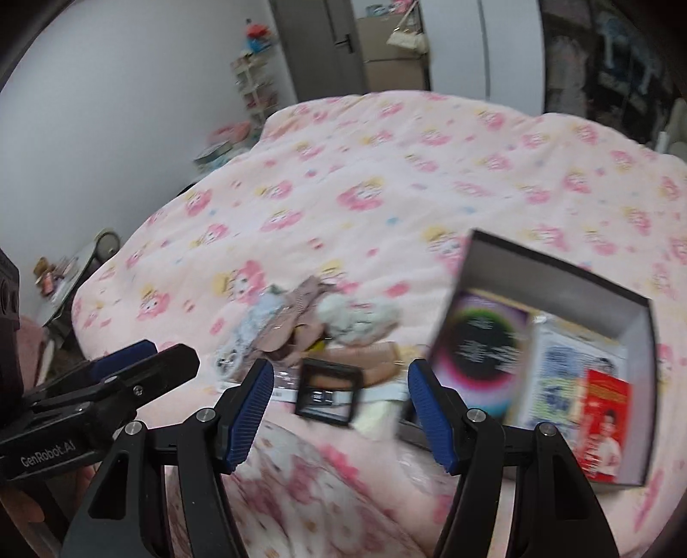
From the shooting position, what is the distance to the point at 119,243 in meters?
1.303

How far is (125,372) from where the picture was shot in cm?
8.5

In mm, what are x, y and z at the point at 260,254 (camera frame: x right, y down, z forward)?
(-134, -67, 440)

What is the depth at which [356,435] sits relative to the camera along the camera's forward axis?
0.839 feet

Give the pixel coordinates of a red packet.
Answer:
[606, 425]

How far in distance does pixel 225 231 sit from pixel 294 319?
1.032ft

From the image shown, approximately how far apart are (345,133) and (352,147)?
102mm

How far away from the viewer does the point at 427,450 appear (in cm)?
23.2

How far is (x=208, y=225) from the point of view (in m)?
0.542

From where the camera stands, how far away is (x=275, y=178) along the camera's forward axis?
620mm

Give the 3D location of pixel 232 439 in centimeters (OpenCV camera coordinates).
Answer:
(-3.3, 4.5, 6.8)

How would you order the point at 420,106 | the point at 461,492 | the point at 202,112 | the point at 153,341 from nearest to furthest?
the point at 461,492
the point at 153,341
the point at 420,106
the point at 202,112

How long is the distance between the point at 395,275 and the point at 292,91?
9.080 ft

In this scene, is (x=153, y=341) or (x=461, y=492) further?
(x=153, y=341)

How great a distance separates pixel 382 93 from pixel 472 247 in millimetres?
779

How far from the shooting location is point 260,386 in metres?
0.099

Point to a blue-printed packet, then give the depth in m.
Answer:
(558,378), 0.207 m

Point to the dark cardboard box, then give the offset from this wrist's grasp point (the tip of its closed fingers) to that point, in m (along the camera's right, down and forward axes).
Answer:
(558,275), offset (0.262, -0.059, 0.107)

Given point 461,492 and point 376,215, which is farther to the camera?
point 376,215

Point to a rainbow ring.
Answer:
(481, 344)

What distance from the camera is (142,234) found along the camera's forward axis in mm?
589
